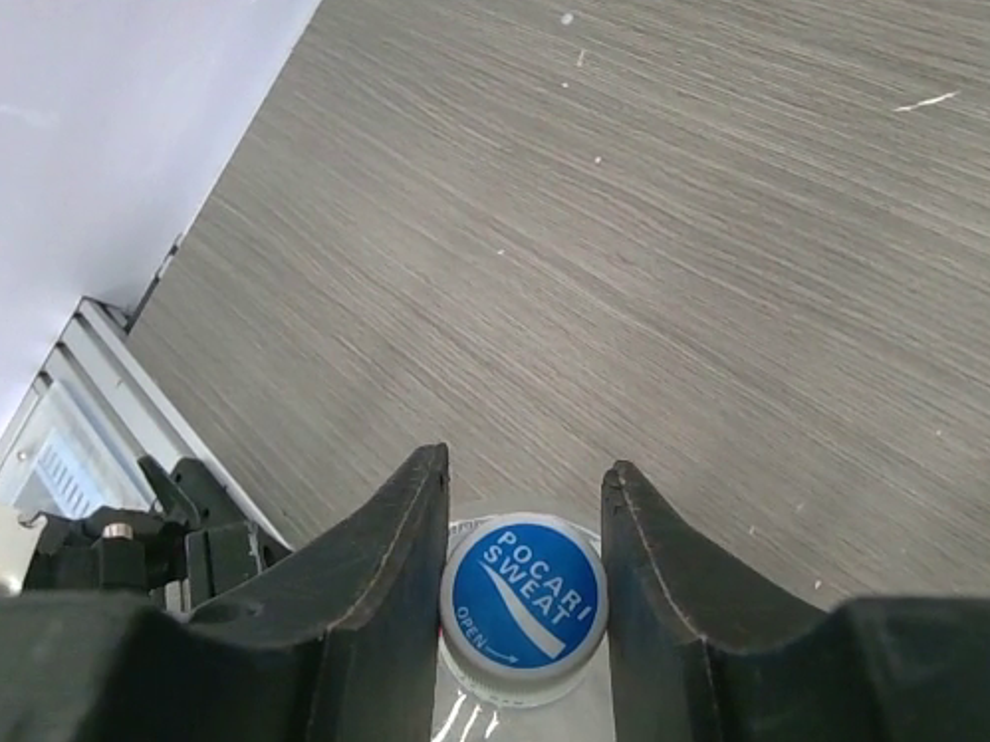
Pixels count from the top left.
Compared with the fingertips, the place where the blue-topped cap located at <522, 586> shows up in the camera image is lower.
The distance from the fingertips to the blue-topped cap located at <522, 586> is 0.027 metres.
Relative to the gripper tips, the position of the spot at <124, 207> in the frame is higher.
